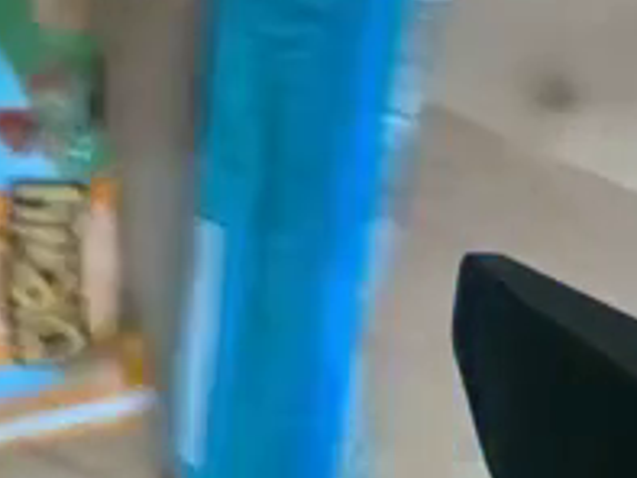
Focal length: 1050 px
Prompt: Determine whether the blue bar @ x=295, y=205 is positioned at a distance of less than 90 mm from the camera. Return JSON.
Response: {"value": false}

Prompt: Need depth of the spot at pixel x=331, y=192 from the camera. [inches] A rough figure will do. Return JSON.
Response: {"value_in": 6}

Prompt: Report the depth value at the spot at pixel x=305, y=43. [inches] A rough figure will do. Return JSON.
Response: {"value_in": 6}

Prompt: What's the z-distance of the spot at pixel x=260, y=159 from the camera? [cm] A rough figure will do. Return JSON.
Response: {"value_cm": 15}

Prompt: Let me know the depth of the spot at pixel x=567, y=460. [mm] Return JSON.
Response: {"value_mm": 93}

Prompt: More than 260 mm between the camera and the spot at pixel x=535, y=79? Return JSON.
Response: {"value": false}

